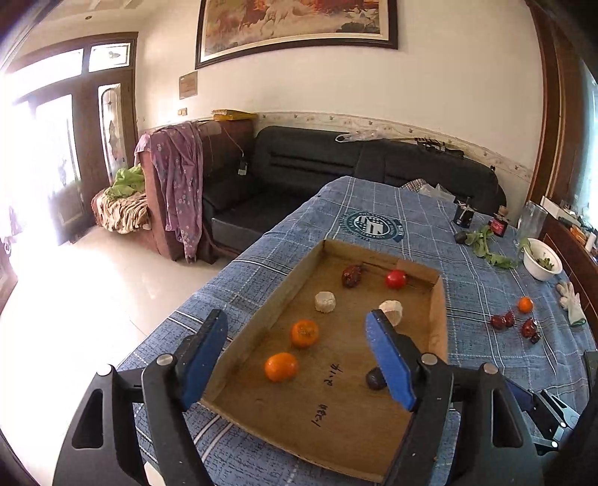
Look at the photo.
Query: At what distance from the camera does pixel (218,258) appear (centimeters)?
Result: 155.3cm
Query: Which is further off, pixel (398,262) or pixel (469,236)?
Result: Pixel (469,236)
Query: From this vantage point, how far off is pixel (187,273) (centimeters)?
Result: 144.4cm
